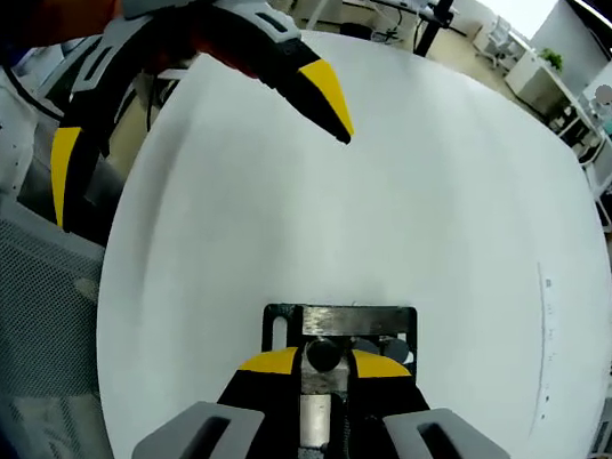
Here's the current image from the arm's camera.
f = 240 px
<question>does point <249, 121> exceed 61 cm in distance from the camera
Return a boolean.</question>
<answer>False</answer>
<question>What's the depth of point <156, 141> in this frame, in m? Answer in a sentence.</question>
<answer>The camera is separated from point <156, 141> by 0.246 m.</answer>
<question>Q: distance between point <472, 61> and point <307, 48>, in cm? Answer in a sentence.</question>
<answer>The straight-line distance between point <472, 61> and point <307, 48> is 382.6 cm.</answer>
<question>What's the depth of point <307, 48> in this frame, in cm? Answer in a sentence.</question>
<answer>Point <307, 48> is at a depth of 11.2 cm.</answer>
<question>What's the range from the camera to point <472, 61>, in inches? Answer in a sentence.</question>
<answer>Point <472, 61> lies at roughly 85.3 in from the camera.</answer>
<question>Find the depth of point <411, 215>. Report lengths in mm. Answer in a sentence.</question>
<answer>Point <411, 215> has a depth from the camera of 242 mm.</answer>
